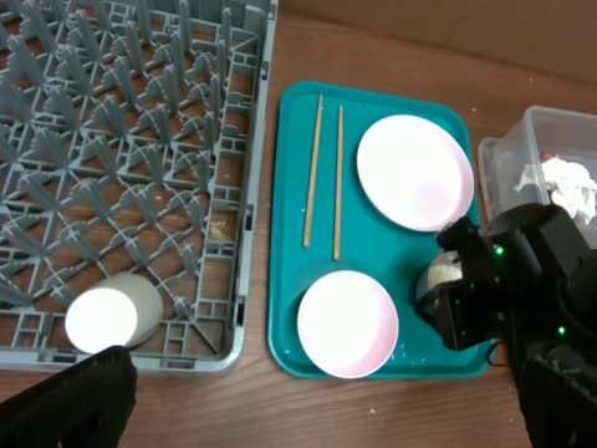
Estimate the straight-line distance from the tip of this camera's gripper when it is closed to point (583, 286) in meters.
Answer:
0.303

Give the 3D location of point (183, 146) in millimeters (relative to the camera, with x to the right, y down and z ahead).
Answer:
(-145, -99, 525)

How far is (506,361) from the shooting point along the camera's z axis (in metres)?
0.527

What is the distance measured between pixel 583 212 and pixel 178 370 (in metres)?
0.598

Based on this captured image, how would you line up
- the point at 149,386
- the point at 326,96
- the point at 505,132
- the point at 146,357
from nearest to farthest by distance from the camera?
the point at 146,357 → the point at 149,386 → the point at 326,96 → the point at 505,132

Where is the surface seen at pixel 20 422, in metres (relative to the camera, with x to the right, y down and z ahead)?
(-0.043, 0.031, 0.065)

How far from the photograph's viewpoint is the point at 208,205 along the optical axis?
51.5cm

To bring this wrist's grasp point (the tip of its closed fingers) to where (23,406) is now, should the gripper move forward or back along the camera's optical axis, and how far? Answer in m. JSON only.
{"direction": "back", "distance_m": 0.027}

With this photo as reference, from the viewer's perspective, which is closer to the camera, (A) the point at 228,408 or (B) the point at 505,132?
(A) the point at 228,408

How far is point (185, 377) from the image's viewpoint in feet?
1.483

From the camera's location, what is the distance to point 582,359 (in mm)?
295

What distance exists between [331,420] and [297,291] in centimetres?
15.3

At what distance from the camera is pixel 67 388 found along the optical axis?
76 mm

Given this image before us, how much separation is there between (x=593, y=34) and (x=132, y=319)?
2.667ft

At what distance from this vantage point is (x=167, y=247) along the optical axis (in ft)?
1.566

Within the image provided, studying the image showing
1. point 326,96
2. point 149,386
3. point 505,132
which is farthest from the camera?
point 505,132

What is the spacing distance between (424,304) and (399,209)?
0.146 meters

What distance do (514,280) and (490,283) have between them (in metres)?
0.040

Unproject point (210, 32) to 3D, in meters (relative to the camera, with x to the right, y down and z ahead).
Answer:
(-0.127, -0.278, 0.598)

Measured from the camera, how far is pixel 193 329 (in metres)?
0.456

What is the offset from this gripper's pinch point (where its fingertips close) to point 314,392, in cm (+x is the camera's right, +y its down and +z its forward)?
(1.2, 16.3, 37.6)

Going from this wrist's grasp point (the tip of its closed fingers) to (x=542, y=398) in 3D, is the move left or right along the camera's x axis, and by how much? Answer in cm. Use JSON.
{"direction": "right", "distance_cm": 4.6}

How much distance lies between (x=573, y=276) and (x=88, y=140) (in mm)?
531

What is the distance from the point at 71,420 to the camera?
0.077m

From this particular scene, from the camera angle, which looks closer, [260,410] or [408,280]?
[260,410]

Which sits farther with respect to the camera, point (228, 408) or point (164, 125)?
point (164, 125)

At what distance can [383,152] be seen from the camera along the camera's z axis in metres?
0.588
